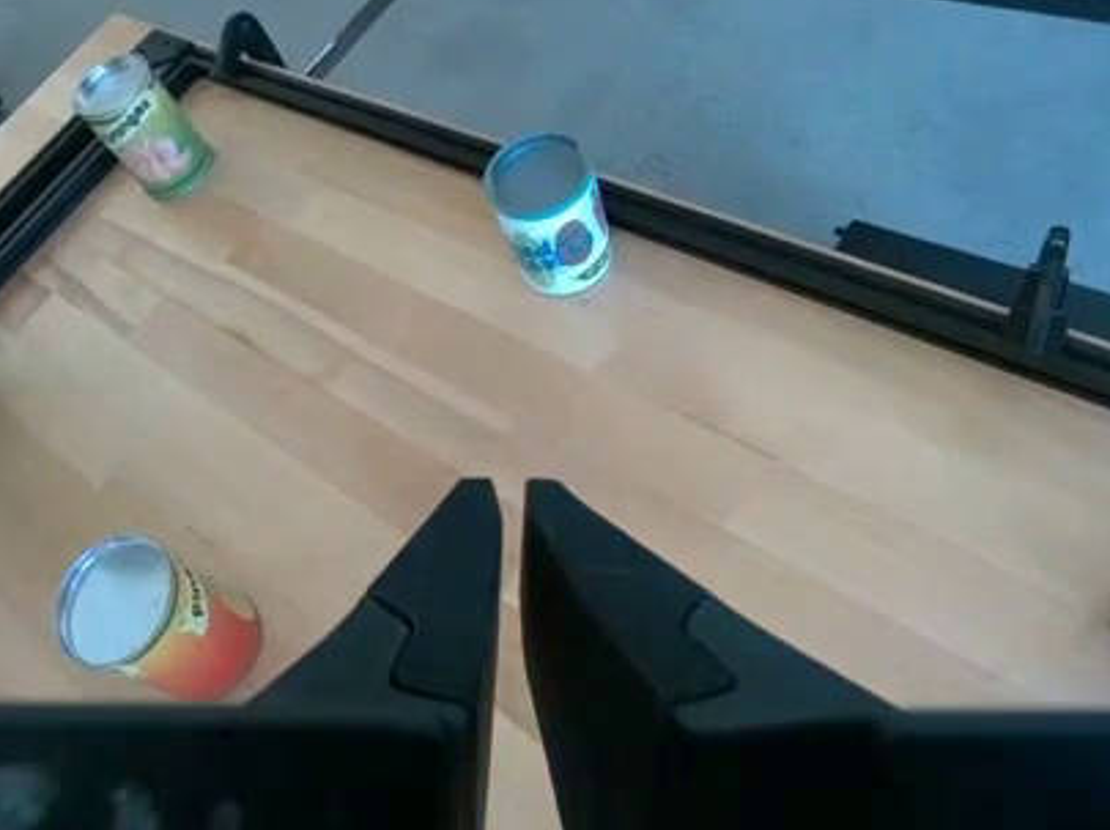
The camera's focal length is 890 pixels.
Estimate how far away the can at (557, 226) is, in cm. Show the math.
Actual size ≈ 9.9 cm
Endpoints: (523, 140), (582, 288)
Size in pixels = √((582 - 523)² + (288 - 140)²) = 159 px
Distance from the camera = focal length · actual size / size in pixels = 890 · 9.9 / 159 = 55.4 cm
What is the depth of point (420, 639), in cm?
6.3
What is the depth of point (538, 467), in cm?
51.4
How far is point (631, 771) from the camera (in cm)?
6.2
